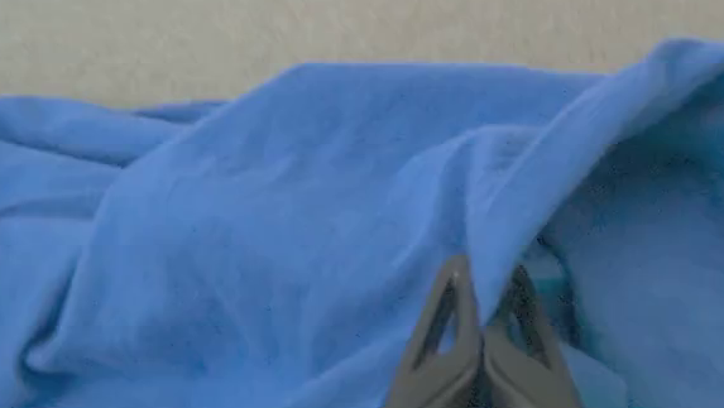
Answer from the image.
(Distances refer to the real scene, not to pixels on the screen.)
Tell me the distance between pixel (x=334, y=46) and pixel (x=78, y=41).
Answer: ~13.9 cm
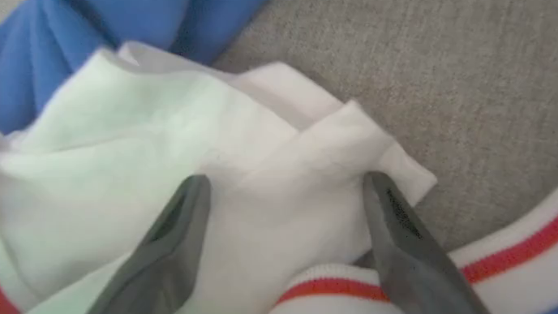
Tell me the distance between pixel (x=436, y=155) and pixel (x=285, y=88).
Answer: ~4.3 cm
